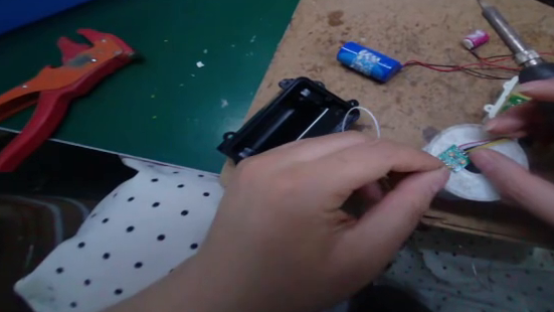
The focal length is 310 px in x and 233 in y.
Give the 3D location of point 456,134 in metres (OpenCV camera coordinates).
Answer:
(0.105, -0.014, 0.170)

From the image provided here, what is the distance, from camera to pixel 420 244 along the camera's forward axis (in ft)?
1.301

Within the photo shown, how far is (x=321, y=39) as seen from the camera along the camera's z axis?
0.891 ft

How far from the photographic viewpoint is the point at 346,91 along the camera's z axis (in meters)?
0.254

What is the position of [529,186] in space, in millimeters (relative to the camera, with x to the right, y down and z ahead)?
(123, 23, 139)

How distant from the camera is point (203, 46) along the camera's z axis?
0.326m

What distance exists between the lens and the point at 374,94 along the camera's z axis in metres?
0.246

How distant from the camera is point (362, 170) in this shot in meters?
0.127

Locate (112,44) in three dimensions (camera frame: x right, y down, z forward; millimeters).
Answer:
(-156, -144, 327)

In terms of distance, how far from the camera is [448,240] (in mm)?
377

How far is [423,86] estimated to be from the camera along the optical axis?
0.774 ft

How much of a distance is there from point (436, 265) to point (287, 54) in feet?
1.147

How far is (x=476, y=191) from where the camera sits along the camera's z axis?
6.38 inches
